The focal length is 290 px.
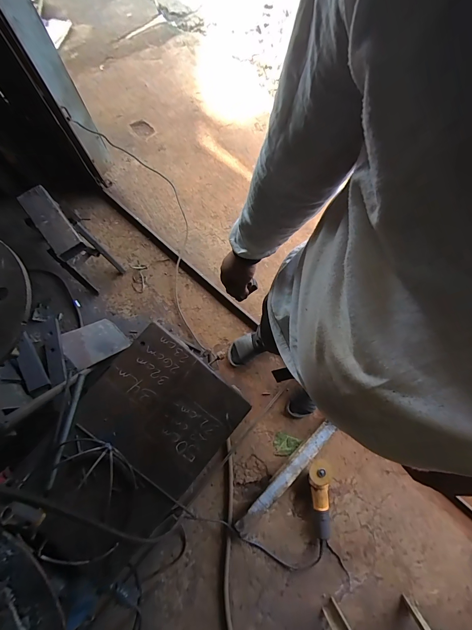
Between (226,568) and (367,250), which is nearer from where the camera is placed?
(367,250)

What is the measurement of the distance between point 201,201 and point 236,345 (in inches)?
29.61

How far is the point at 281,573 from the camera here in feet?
3.638

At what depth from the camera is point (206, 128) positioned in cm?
162.5

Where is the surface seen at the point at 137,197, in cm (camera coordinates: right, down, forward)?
(-47.7, -57.2, 142.3)

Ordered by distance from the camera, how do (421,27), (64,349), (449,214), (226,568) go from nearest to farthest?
(421,27), (449,214), (64,349), (226,568)

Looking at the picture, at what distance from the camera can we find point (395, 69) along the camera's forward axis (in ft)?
0.440

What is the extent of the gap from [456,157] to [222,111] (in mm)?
1924

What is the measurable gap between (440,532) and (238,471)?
831mm

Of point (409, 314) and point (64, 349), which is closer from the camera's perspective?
point (409, 314)

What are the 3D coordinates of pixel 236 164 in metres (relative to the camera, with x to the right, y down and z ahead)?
(0.001, -0.825, 1.604)

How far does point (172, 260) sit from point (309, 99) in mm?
1172

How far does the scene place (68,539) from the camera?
1.974 feet

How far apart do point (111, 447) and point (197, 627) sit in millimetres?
974

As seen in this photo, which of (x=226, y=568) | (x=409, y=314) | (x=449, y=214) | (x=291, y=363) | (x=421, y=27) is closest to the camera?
(x=421, y=27)

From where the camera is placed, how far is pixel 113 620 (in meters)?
1.008

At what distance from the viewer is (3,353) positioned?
1.240 ft

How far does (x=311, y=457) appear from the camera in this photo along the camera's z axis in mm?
1141

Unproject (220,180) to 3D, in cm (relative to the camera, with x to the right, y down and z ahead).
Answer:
(-8.1, -70.6, 154.1)

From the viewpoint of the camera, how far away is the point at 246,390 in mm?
1243

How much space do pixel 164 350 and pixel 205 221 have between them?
2.982ft

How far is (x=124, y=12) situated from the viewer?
6.147ft

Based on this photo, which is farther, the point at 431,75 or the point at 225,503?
the point at 225,503
